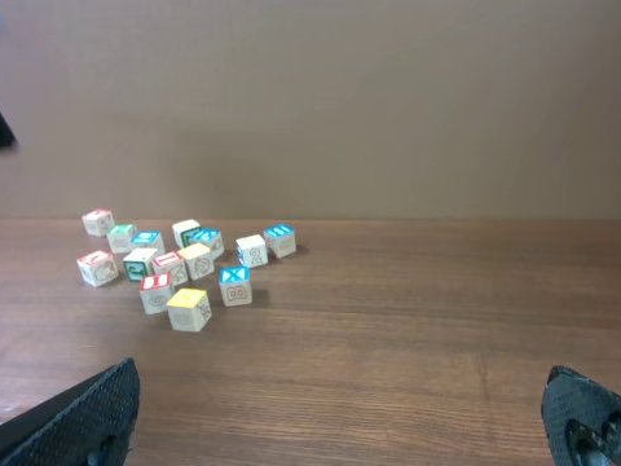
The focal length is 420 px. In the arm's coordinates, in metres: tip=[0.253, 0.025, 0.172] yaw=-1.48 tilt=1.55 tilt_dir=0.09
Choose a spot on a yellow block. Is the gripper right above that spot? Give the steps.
Yellow block: pixel (188, 297)
Where the gripper would land: below the picture
Offset right in the picture ≈ -0.159 m
Offset up in the picture ≈ 0.271 m
Picture right, in the arm's axes = (cos(yaw), sin(yaw)) = (cos(-1.48), sin(-1.48)) = (0.091, -0.996)
Picture up, in the arm's axes = (-sin(yaw), cos(yaw)) = (0.996, 0.091)
Move = offset right × picture right + offset up × picture up = -0.159 × (0.091, -0.996) + 0.271 × (0.996, 0.091) = (0.255, 0.183) m
Goal = tip + move = (0.253, 0.025) + (0.255, 0.183) = (0.508, 0.208) m
Length of the move = √(0.255² + 0.183²) = 0.314 m
Lined up (within 0.02 m)? 0.314 ≥ 0.02, so no
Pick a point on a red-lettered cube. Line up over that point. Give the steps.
Red-lettered cube: pixel (157, 291)
Where the gripper would land: below the picture
Offset right in the picture ≈ -0.200 m
Offset up in the picture ≈ 0.291 m
Picture right, in the arm's axes = (cos(yaw), sin(yaw)) = (cos(-1.48), sin(-1.48)) = (0.091, -0.996)
Picture up, in the arm's axes = (-sin(yaw), cos(yaw)) = (0.996, 0.091)
Move = offset right × picture right + offset up × picture up = -0.200 × (0.091, -0.996) + 0.291 × (0.996, 0.091) = (0.272, 0.226) m
Goal = tip + move = (0.253, 0.025) + (0.272, 0.226) = (0.525, 0.251) m
Length of the move = √(0.272² + 0.226²) = 0.354 m
Lined up to begin with (within 0.02 m)? 0.354 ≥ 0.02, so no
